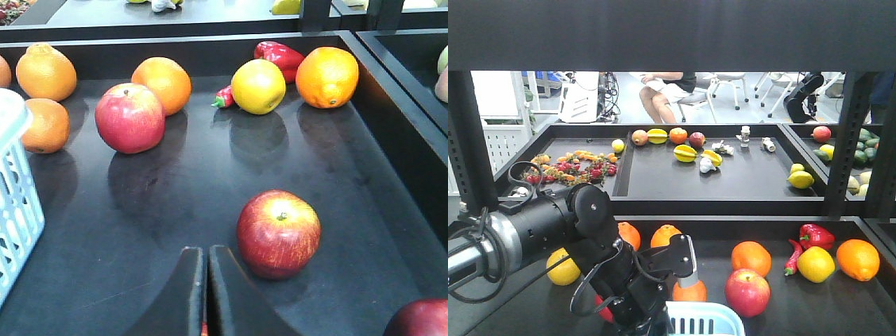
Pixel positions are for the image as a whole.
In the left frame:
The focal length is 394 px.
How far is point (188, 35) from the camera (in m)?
0.843
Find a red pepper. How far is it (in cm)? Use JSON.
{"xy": [279, 55], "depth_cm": 69.6}
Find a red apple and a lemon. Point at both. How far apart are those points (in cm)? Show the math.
Red apple: at (279, 232), depth ~ 33.8 cm
Lemon: at (258, 86), depth ~ 59.4 cm
Gap in the image plane ~ 18.5 cm
Depth gap = 59.4 - 33.8 = 25.6 cm
Straight-line distance = sqrt(gap in the image plane**2 + depth gap**2) = sqrt(18.5**2 + 25.6**2) = 31.6 cm
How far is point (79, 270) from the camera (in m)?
0.408
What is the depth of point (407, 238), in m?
0.424
